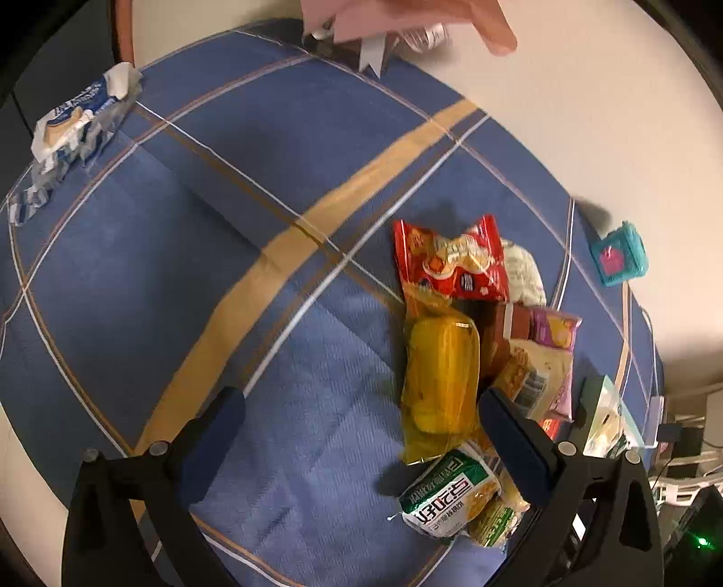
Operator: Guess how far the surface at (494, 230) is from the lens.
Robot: Around 0.190 meters.
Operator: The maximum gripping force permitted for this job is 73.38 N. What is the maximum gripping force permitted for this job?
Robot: The maximum permitted gripping force is 73.38 N.
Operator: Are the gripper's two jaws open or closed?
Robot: The gripper's two jaws are open.
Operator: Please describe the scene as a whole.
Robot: A surface covered with a dark blue cloth, patterned with tan and white stripes, fills most of the view. Several colourful packages are grouped to the right of the centre, while a blue-and-white package lies apart at the upper left. The black jaws of a gripper extend into view from the bottom, and a pale floor is visible beyond the cloth.
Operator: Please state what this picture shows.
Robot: The picture shows a robotic gripper above a blue plaid cloth on which a cluster of assorted packaged items has been placed.
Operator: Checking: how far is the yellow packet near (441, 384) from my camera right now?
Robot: Around 0.145 meters.
